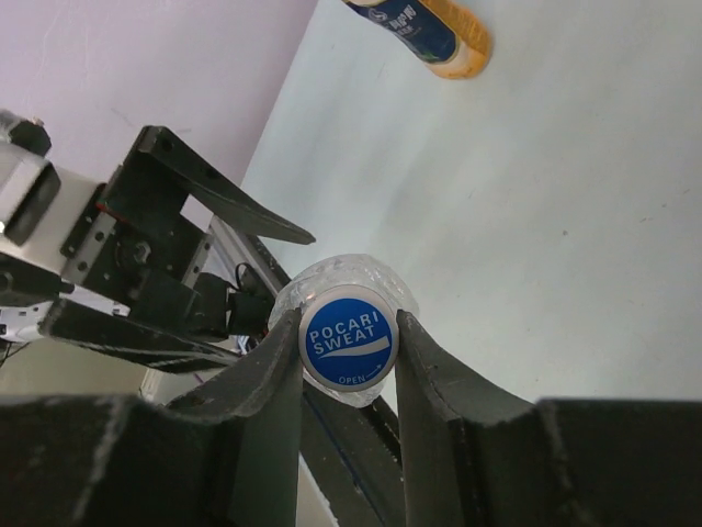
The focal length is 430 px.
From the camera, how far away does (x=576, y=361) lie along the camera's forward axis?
0.34 metres

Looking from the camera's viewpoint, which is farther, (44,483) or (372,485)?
(372,485)

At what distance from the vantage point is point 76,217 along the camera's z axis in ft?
0.83

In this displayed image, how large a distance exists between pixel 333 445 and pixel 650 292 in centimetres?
32.9

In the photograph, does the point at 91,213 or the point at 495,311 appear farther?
the point at 495,311

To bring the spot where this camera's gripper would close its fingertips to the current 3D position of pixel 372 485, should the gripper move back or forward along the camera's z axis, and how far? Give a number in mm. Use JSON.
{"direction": "back", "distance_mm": 93}

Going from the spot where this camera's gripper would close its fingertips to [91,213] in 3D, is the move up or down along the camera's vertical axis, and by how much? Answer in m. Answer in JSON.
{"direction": "up", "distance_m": 0.049}

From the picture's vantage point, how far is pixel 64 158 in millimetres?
693

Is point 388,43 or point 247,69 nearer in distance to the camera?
point 388,43

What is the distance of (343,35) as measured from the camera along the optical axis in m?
0.64

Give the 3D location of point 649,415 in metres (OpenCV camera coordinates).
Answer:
(0.024, 0.012, 0.035)

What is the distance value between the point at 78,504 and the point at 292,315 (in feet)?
0.35

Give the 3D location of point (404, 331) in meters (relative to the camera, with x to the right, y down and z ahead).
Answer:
(0.014, 0.019, 0.125)

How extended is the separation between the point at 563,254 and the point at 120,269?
13.31 inches

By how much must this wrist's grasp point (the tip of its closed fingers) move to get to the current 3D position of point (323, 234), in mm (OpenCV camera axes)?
(-45, -62, 459)

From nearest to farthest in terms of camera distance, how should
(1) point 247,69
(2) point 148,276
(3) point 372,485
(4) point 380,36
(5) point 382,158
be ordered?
(3) point 372,485
(2) point 148,276
(5) point 382,158
(4) point 380,36
(1) point 247,69

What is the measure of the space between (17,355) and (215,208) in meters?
0.79

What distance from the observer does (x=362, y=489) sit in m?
0.06

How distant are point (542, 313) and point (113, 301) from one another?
33.1 cm

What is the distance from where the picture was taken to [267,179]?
0.75 metres

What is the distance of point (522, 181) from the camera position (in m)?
0.40

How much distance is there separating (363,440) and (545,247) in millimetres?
366

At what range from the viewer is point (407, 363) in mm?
111

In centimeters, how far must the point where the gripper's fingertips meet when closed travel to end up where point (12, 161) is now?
18.3

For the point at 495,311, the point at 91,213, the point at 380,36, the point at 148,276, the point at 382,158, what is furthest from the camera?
the point at 380,36

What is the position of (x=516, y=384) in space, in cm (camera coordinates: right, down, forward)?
(14.0, 10.3, 37.3)

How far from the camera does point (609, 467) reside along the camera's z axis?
32 mm
